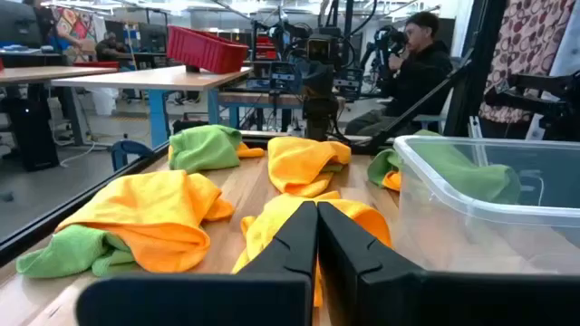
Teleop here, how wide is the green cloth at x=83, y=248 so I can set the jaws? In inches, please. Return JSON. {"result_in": 2.1}
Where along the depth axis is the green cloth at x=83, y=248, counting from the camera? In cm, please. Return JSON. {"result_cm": 32.4}
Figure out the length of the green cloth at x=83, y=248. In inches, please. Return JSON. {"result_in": 4.3}
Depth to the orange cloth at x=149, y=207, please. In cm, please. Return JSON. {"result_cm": 40.1}
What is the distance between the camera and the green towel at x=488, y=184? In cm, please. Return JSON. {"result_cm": 35.2}
